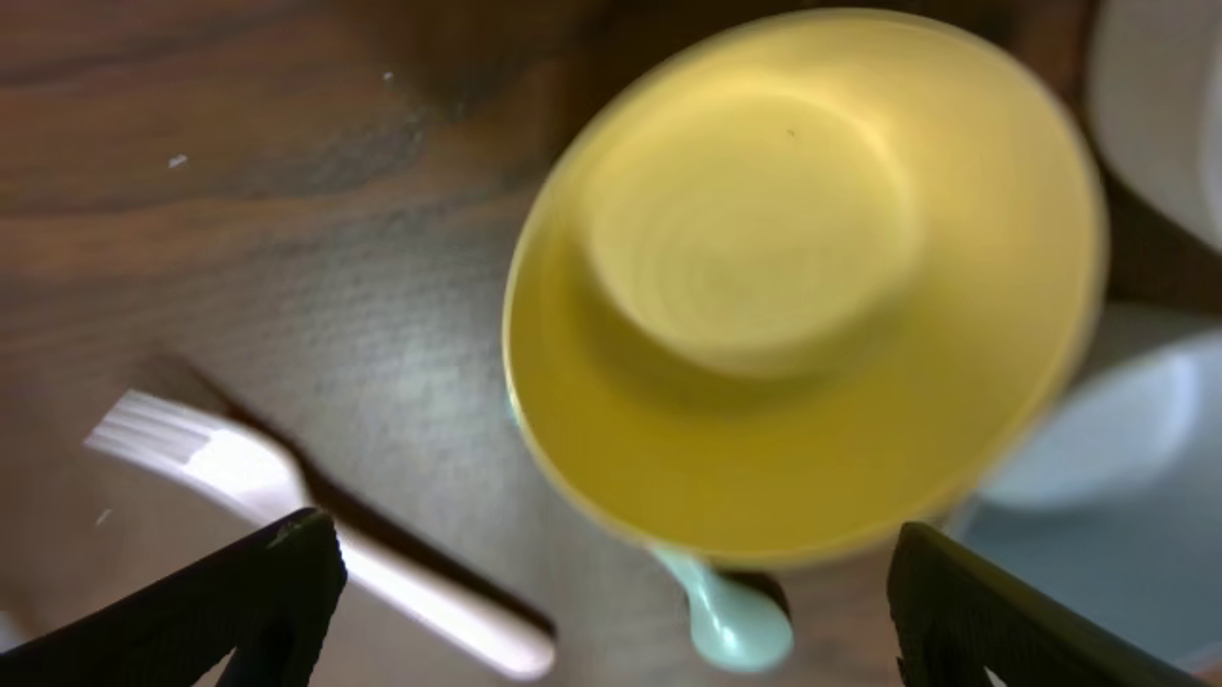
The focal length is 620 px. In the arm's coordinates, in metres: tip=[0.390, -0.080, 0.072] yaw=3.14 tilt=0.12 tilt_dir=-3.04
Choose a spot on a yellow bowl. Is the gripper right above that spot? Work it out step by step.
Yellow bowl: at (816, 210)
Spot straight below the gripper: (576, 384)
Error right in the picture ≈ 0.063 m
Error up in the picture ≈ 0.037 m
Picture right, in the arm's axes = (cos(yaw), sin(yaw)) = (cos(3.14), sin(3.14)) = (-1.000, 0.002)
Picture up, in the arm's axes = (-sin(yaw), cos(yaw)) = (-0.002, -1.000)
Move = error right * picture right + error up * picture up = 0.063 * (-1.000, 0.002) + 0.037 * (-0.002, -1.000) = (-0.063, -0.037) m
New position = tip + move = (0.390, -0.080) + (-0.063, -0.037) = (0.327, -0.117) m
Length of the move = sqrt((-0.063)^2 + (-0.037)^2) = 0.073 m
Lined up (within 0.02 m)? 0.073 >= 0.02, so no
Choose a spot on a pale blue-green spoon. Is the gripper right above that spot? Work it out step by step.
Pale blue-green spoon: at (739, 623)
Spot straight below the gripper: (576, 384)
Error right in the picture ≈ 0.056 m
Error up in the picture ≈ -0.107 m
Picture right, in the arm's axes = (cos(yaw), sin(yaw)) = (cos(3.14), sin(3.14)) = (-1.000, 0.002)
Picture up, in the arm's axes = (-sin(yaw), cos(yaw)) = (-0.002, -1.000)
Move = error right * picture right + error up * picture up = 0.056 * (-1.000, 0.002) + (-0.107) * (-0.002, -1.000) = (-0.056, 0.107) m
New position = tip + move = (0.390, -0.080) + (-0.056, 0.107) = (0.334, 0.027) m
Length of the move = sqrt((-0.056)^2 + 0.107^2) = 0.121 m
Lined up (within 0.02 m)? 0.121 >= 0.02, so no
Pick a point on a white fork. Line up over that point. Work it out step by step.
White fork: at (205, 451)
Spot straight below the gripper: (576, 384)
Error right in the picture ≈ -0.102 m
Error up in the picture ≈ -0.027 m
Picture right, in the arm's axes = (cos(yaw), sin(yaw)) = (cos(3.14), sin(3.14)) = (-1.000, 0.002)
Picture up, in the arm's axes = (-sin(yaw), cos(yaw)) = (-0.002, -1.000)
Move = error right * picture right + error up * picture up = -0.102 * (-1.000, 0.002) + (-0.027) * (-0.002, -1.000) = (0.102, 0.027) m
New position = tip + move = (0.390, -0.080) + (0.102, 0.027) = (0.492, -0.053) m
Length of the move = sqrt(0.102^2 + 0.027^2) = 0.106 m
Lined up already (within 0.02 m)? 0.106 >= 0.02, so no
